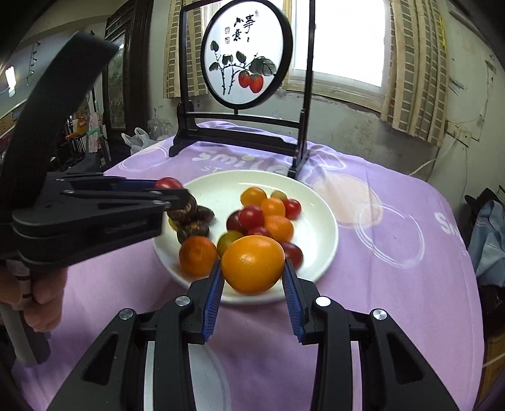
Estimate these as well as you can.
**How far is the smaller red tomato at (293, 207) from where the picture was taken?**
About 0.286 meters.

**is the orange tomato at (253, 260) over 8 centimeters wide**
No.

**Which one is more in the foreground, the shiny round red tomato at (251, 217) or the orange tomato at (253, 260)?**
The orange tomato.

